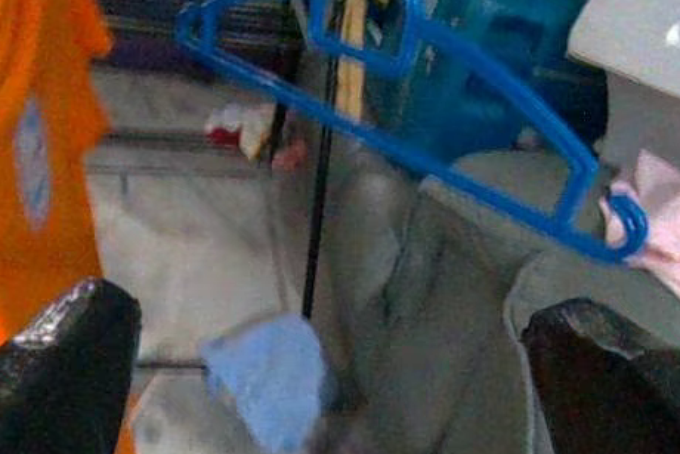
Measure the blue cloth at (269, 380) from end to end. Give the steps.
True size: about 23.6 cm
Edge pixels: (250, 327), (296, 452)
Size in pixels = sqrt((296 - 250)^2 + (452 - 327)^2) = 133 px
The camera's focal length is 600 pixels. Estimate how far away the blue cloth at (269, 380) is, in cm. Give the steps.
Distance = focal length * true size / size in pixels = 600 * 23.6 / 133 = 106.5 cm
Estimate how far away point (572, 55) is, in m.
0.666
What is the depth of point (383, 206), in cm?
83.6
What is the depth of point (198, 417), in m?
1.029
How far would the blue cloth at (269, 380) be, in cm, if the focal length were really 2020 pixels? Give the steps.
Distance = focal length * true size / size in pixels = 2020 * 23.6 / 133 = 358.4 cm
